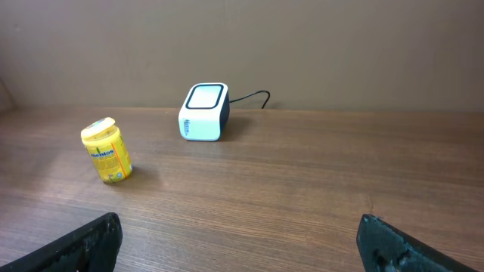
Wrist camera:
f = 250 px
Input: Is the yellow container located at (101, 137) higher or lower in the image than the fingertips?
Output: In the image, the yellow container located at (101, 137) appears higher than the fingertips.
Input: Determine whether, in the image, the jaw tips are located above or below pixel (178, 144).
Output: In the image, the jaw tips are below pixel (178, 144).
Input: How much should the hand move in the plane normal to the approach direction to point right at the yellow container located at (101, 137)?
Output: It's 21.8cm left and 9.0cm down.
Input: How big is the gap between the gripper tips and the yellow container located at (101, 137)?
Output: That's about 36.1cm.
